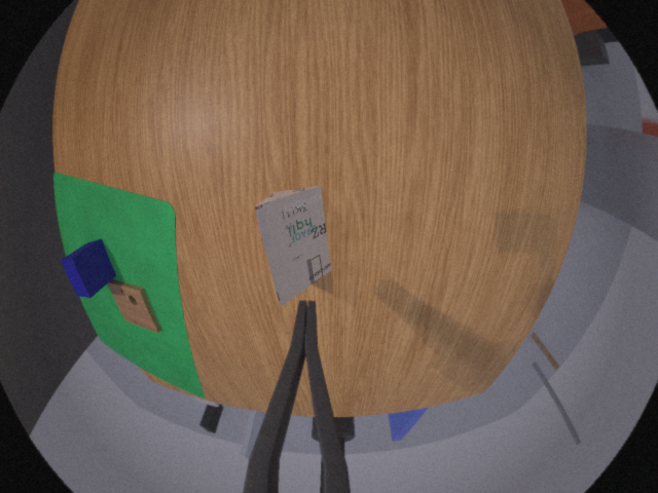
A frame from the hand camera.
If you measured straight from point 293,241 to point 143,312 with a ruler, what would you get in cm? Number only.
24.6
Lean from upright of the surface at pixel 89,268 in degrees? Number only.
0
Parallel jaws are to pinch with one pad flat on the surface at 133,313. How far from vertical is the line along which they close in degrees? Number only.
0
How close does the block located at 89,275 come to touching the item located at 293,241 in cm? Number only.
25.0
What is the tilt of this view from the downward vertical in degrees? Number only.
25
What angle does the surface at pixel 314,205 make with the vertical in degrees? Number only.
39
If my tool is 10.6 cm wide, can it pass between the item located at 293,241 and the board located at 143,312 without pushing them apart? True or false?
True.
